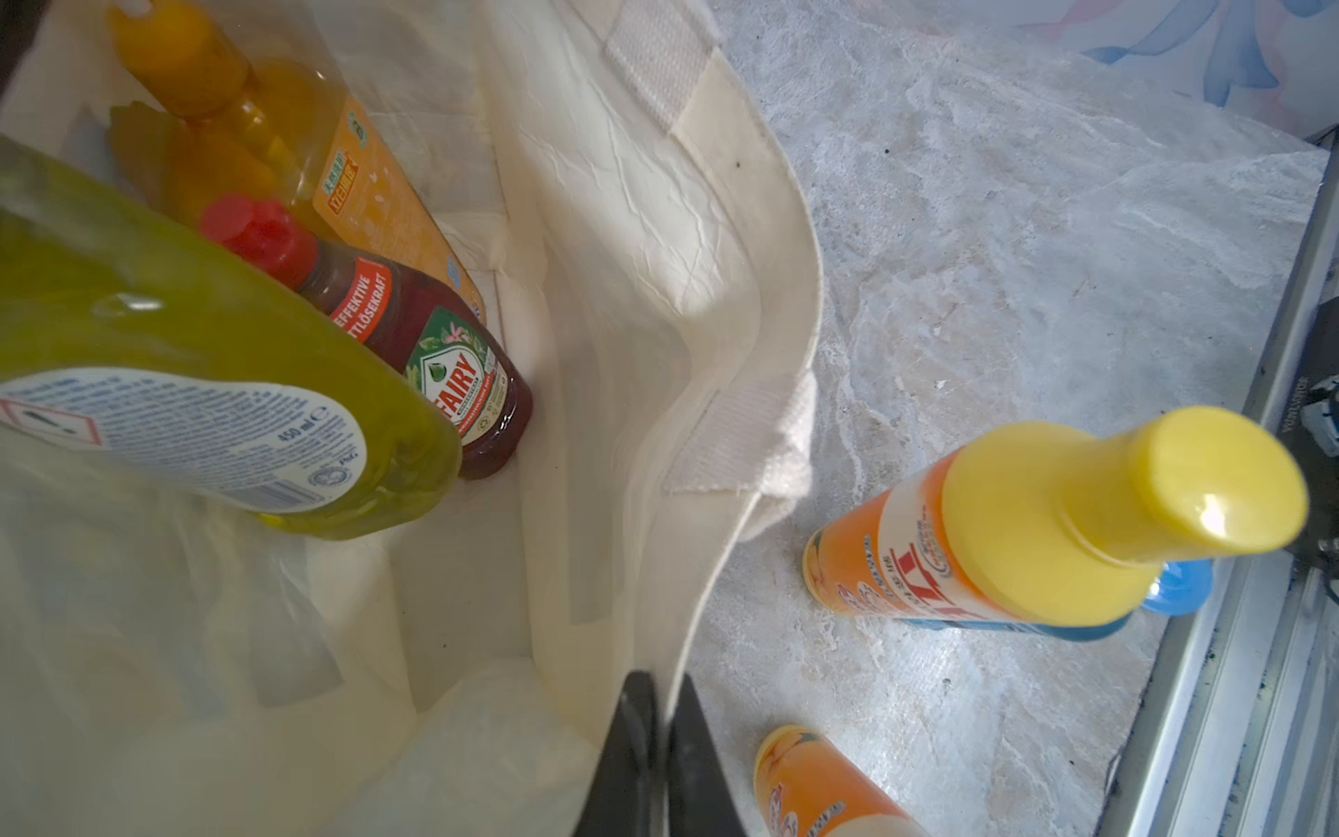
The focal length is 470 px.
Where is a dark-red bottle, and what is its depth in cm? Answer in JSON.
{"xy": [388, 303], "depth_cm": 20.8}
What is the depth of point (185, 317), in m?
0.107
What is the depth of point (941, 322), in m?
0.360
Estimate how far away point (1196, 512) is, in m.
0.091
